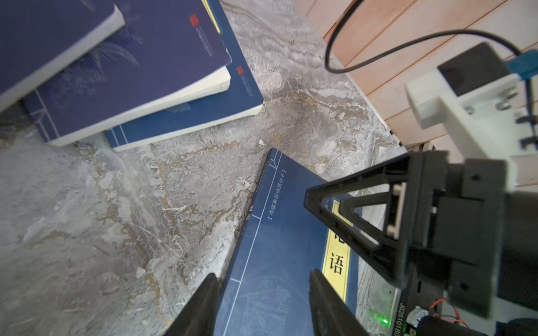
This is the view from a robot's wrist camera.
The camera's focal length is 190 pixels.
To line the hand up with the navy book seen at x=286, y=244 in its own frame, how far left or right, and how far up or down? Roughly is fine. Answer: right: 2 centimeters, down: 5 centimeters
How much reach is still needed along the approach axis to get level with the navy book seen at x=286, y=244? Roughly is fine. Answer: 6 centimeters
